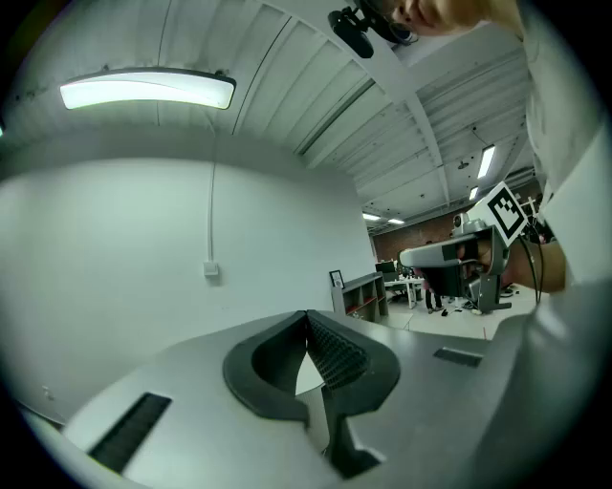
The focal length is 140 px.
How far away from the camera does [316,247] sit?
1.388 metres

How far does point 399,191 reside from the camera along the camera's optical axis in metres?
2.946

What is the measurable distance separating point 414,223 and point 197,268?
21.221 feet

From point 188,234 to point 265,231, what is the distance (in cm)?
54.9

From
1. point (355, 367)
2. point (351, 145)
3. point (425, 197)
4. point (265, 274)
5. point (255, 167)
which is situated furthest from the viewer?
point (425, 197)

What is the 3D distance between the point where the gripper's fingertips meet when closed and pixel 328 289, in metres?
1.331

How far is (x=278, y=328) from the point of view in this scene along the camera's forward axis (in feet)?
0.273

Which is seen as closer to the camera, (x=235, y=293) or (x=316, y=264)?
(x=235, y=293)

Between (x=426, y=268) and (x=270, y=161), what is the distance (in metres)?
1.519

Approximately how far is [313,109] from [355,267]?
1763 millimetres

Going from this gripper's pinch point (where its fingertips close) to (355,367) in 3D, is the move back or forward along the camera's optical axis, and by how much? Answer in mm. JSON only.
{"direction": "back", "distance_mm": 56}

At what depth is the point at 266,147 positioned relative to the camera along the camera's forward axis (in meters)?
1.313

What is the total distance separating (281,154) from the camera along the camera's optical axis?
1418mm

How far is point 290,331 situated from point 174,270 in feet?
3.265

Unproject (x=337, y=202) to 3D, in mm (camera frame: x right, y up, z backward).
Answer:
(396, 521, -1770)

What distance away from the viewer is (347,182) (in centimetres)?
206.5

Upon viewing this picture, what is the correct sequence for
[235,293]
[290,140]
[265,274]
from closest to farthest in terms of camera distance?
[235,293] → [265,274] → [290,140]

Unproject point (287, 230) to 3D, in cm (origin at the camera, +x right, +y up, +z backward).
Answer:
(-16.0, 11.5, -124.0)

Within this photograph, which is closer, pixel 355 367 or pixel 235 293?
pixel 355 367

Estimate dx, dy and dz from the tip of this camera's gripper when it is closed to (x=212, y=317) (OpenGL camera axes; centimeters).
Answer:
(-59.5, -41.4, -65.3)

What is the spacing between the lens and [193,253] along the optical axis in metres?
0.782

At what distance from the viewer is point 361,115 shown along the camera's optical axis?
102.8cm

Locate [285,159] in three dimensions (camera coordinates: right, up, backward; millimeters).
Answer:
(-220, 913, -1429)

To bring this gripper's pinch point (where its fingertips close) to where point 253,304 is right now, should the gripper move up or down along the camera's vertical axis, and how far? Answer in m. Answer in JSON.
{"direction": "down", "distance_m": 0.371}

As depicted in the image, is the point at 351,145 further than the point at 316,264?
Yes

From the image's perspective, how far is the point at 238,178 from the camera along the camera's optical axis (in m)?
1.073

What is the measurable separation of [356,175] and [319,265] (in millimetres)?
1772
